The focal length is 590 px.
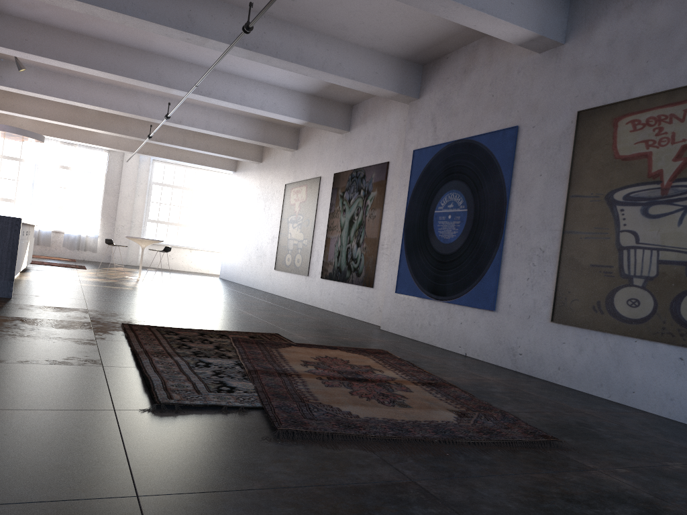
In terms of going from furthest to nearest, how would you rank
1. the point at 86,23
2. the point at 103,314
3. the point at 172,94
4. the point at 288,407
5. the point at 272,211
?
the point at 272,211 → the point at 172,94 → the point at 86,23 → the point at 103,314 → the point at 288,407

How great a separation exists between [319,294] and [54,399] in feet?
29.1

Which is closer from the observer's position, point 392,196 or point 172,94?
point 392,196

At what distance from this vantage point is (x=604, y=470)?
3041mm

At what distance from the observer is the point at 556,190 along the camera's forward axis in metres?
6.07

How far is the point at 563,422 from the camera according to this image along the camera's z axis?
407cm

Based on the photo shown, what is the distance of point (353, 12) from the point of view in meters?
7.26

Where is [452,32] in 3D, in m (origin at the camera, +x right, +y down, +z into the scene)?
(1.05, -3.00, 7.48)

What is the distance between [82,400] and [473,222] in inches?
202

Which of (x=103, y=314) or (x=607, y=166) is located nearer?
(x=607, y=166)

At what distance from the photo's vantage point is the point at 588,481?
282cm

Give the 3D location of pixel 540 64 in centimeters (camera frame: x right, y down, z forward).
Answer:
(188, -225, 651)

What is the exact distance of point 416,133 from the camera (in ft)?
28.7

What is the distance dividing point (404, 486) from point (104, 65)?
925 cm

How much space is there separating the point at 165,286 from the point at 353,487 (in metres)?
10.7

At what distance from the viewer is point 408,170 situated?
8.82 m

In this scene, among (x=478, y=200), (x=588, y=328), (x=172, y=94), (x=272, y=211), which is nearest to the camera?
(x=588, y=328)

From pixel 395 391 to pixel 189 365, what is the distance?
1.50 metres

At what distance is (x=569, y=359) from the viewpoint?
223 inches

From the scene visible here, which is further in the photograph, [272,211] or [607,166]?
[272,211]

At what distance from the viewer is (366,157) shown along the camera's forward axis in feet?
34.9

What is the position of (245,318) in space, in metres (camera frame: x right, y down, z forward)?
(-1.69, 0.65, 8.14)

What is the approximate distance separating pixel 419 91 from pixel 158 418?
697 cm
